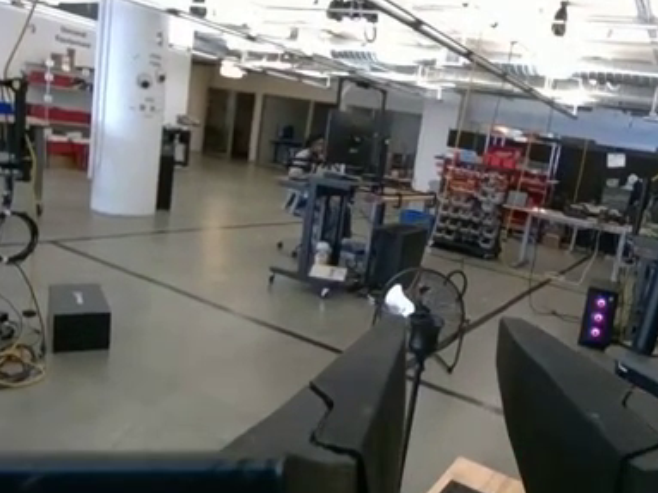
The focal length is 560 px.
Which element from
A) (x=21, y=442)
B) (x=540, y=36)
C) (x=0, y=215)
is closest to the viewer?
(x=21, y=442)

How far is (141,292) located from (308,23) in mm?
3169

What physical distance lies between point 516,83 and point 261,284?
3.097m

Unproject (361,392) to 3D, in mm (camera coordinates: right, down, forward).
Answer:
(4, 19, 73)

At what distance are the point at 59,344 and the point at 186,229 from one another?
106.94 inches

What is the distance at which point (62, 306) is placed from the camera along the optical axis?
301.6cm

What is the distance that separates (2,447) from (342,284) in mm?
2480

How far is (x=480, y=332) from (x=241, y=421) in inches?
79.45

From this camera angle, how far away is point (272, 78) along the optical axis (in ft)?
19.224

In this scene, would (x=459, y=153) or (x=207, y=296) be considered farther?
(x=459, y=153)

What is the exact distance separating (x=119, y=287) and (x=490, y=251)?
3.510 m

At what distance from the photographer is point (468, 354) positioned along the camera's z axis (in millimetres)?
3494

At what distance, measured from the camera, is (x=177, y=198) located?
21.506ft

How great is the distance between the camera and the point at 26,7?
542.4cm

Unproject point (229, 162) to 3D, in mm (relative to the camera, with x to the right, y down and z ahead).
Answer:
(-1078, -936, 6378)

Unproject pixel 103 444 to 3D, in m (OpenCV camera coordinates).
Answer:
(-0.851, 0.757, 2.262)

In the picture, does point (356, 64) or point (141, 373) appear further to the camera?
point (356, 64)

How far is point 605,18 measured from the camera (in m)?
4.760

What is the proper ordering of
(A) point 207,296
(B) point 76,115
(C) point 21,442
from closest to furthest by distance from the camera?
(C) point 21,442
(A) point 207,296
(B) point 76,115

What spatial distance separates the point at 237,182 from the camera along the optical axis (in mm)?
6305

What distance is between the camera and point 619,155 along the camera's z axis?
5.074 meters

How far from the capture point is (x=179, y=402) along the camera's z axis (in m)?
2.603

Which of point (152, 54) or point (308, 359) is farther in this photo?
point (152, 54)
